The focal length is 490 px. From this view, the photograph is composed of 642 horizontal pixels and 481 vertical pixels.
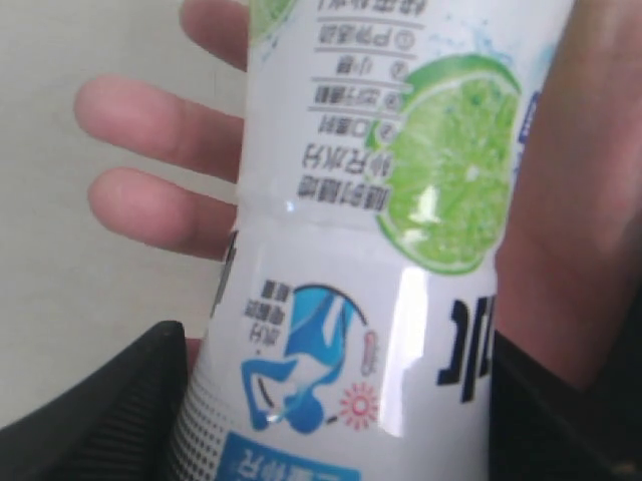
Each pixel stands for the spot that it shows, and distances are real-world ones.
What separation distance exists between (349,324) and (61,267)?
0.609 feet

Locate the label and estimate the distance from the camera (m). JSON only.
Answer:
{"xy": [371, 252], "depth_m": 0.076}

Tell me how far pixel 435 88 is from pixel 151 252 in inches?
6.51

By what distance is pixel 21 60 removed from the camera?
22.8 centimetres

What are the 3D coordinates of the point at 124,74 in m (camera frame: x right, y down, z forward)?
(-0.085, -0.064, 0.217)

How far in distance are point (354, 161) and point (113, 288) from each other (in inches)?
6.68

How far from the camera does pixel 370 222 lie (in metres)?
0.077

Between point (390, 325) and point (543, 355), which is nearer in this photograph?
point (390, 325)

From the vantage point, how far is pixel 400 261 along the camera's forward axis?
76 mm

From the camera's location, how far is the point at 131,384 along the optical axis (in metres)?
0.089

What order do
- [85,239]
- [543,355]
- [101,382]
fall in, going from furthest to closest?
1. [85,239]
2. [543,355]
3. [101,382]

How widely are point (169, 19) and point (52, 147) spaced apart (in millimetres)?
77

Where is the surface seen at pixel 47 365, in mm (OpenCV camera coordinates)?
(-118, 63, 218)

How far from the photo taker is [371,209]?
0.077m

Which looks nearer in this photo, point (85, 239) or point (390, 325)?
point (390, 325)

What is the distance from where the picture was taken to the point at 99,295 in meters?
0.215

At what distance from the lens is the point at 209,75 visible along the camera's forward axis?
0.210 metres

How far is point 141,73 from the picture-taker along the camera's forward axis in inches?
8.49
